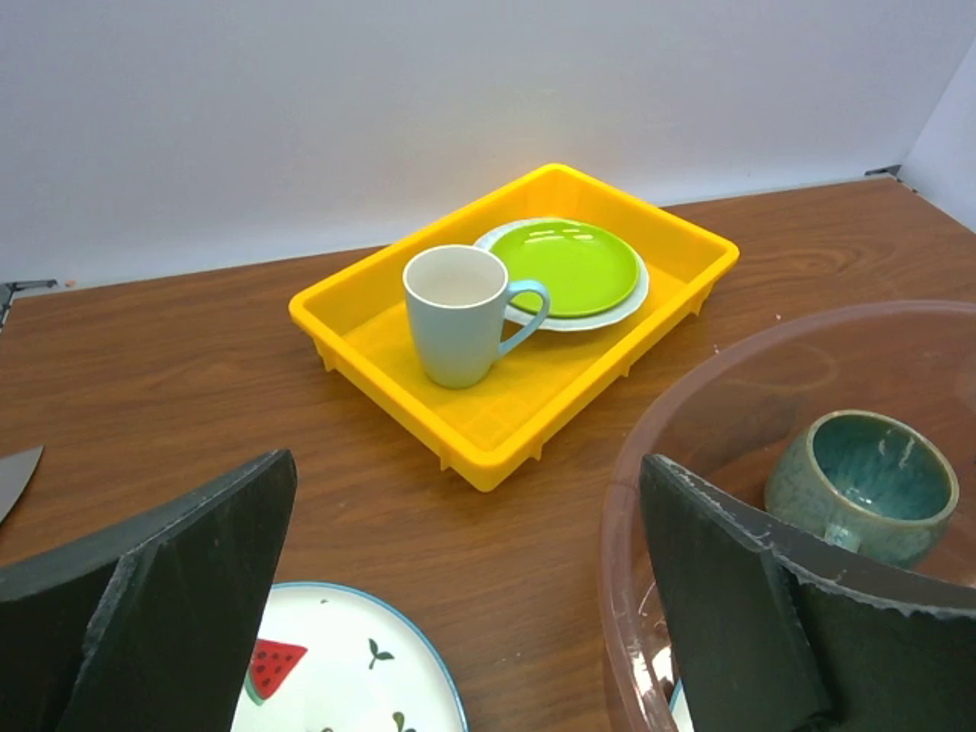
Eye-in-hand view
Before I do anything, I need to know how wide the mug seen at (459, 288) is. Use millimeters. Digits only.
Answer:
113
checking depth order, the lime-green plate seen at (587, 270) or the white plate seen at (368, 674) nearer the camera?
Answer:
white plate
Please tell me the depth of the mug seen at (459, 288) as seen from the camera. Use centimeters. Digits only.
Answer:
50.2
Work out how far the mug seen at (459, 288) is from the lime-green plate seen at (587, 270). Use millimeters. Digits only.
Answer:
154
